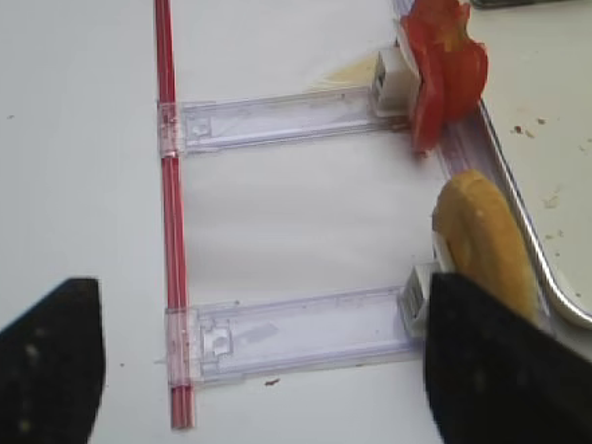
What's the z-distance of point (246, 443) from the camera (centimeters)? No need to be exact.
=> 31 cm
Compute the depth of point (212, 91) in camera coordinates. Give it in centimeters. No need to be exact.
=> 41 cm
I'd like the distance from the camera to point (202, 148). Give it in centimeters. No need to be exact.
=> 39 cm
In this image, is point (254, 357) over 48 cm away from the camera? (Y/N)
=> N
